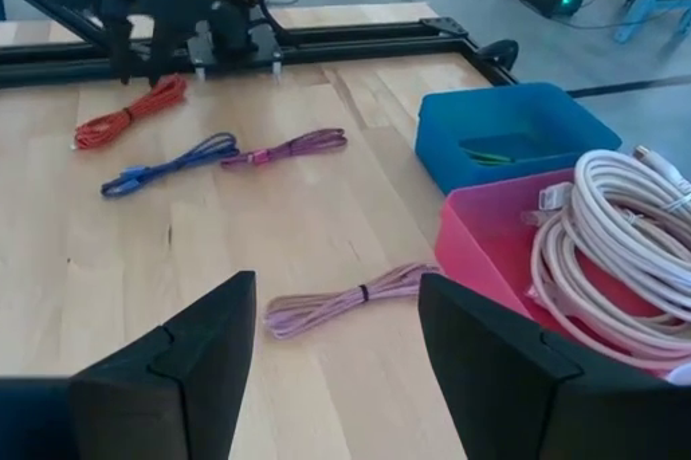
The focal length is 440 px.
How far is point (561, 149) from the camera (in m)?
0.53
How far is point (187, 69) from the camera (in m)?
0.59
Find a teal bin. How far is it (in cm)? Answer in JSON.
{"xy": [501, 132], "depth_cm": 55.6}
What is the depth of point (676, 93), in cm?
243.8
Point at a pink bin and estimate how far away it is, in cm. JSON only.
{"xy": [486, 263], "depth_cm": 33.4}
